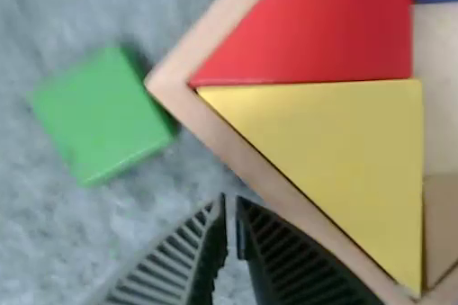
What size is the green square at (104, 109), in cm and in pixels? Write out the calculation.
True size: about 3.6 cm
Edges: (78, 63), (135, 163)
Size in the image = sqrt((135 - 78)^2 + (163 - 63)^2) = 115 px
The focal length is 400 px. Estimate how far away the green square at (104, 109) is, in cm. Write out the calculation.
Distance = focal length * true size / size in the image = 400 * 3.6 / 115 = 12.5 cm
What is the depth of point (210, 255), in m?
0.105
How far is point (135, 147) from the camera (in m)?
0.131
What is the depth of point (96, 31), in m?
0.139
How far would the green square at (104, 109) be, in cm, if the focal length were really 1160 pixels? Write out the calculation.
Distance = focal length * true size / size in the image = 1160 * 3.6 / 115 = 36.3 cm
